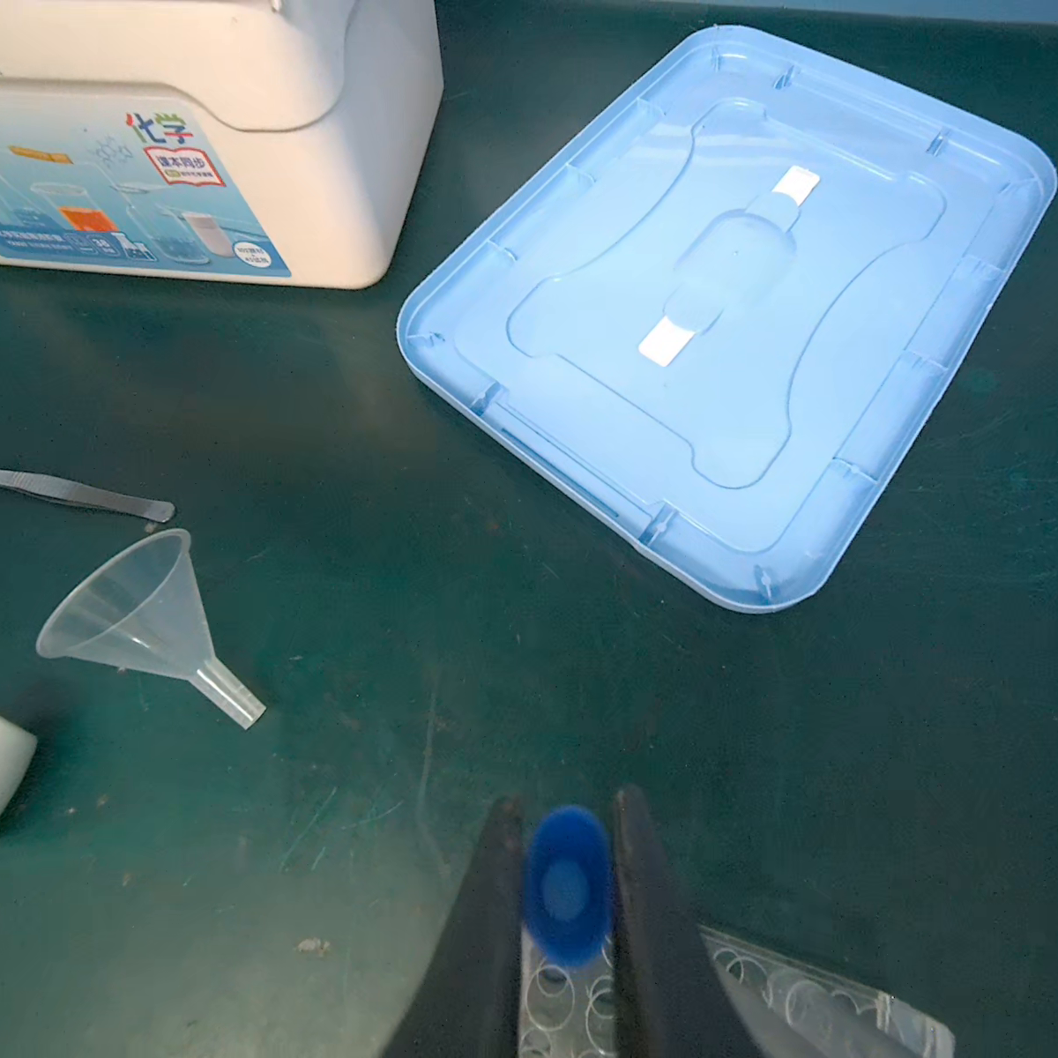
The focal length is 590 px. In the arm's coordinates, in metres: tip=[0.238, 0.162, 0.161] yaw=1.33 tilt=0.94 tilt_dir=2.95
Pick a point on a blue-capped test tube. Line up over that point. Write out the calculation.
Blue-capped test tube: pixel (563, 893)
Spot straight below the gripper: (548, 822)
Error right in the picture ~ 0.003 m
Error up in the picture ~ -0.008 m
Picture right, in the arm's axes = (cos(yaw), sin(yaw)) = (cos(1.33), sin(1.33)) = (0.238, 0.971)
Picture up, in the arm's axes = (-sin(yaw), cos(yaw)) = (-0.971, 0.238)
Move = error right * picture right + error up * picture up = 0.003 * (0.238, 0.971) + (-0.008) * (-0.971, 0.238) = (0.008, 0.001) m
Target = tip + move = (0.238, 0.162) + (0.008, 0.001) = (0.246, 0.163) m
Distance to move = sqrt(0.008**2 + 0.001**2) = 0.008 m
Lined up already (within 0.02 m)? 0.008 < 0.02, so yes
